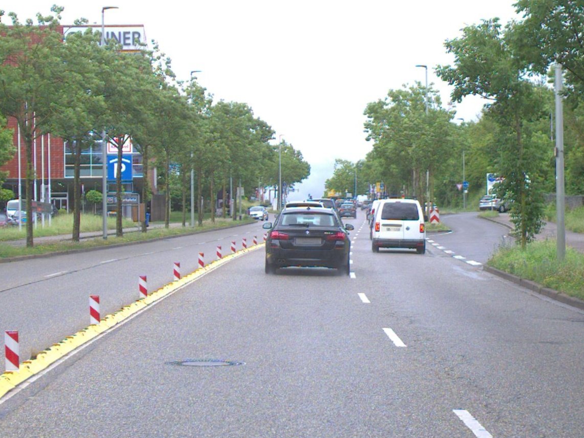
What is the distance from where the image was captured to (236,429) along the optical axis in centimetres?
1189

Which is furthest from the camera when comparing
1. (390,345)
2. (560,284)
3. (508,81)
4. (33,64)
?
(33,64)

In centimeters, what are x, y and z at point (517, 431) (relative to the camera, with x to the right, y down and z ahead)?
(153, 143, 1190)

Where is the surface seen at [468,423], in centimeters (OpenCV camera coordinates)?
(125, 144, 1248)

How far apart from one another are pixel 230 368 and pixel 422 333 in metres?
5.28

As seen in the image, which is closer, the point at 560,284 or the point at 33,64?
the point at 560,284

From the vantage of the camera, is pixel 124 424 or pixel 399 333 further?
pixel 399 333

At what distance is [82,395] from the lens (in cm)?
1375

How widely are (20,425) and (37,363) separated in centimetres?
312

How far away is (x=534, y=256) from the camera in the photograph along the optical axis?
3807cm

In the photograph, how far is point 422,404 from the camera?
13.4m

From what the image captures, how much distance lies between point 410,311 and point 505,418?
1317cm

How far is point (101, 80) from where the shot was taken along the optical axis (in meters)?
61.3

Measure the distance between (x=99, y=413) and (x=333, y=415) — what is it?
5.67 ft

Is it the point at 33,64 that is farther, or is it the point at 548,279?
the point at 33,64

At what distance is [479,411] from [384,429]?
1.31m

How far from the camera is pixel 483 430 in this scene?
12.0m

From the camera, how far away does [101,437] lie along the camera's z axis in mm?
11306

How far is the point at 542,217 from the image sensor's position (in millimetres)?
42538

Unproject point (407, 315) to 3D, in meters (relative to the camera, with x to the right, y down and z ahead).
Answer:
(1.61, 1.35, 24.63)

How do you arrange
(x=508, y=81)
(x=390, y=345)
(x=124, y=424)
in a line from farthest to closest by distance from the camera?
1. (x=508, y=81)
2. (x=390, y=345)
3. (x=124, y=424)

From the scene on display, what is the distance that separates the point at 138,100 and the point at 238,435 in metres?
57.8

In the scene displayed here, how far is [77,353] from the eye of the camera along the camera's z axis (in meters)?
17.5
